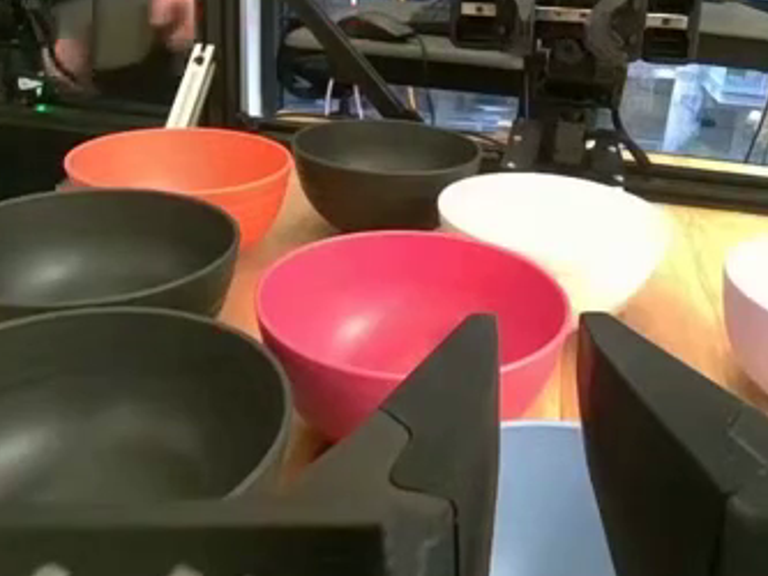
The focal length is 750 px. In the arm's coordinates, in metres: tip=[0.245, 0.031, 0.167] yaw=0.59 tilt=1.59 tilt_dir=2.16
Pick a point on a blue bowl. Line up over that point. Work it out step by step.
Blue bowl: at (536, 526)
Spot straight below the gripper: below the picture
Offset right in the picture: about 0.028 m
Offset up in the picture: about 0.129 m
Picture right, in the arm's axes = (cos(yaw), sin(yaw)) = (cos(0.59), sin(0.59)) = (0.831, 0.556)
Picture up, in the arm's axes = (-sin(yaw), cos(yaw)) = (-0.556, 0.831)
Move = offset right * picture right + offset up * picture up = 0.028 * (0.831, 0.556) + 0.129 * (-0.556, 0.831) = (-0.048, 0.123) m
Target = tip + move = (0.245, 0.031) + (-0.048, 0.123) = (0.197, 0.154) m
Length of the move = sqrt((-0.048)^2 + 0.123^2) = 0.132 m
Lined up before moving (within 0.02 m)? 0.132 >= 0.02, so no
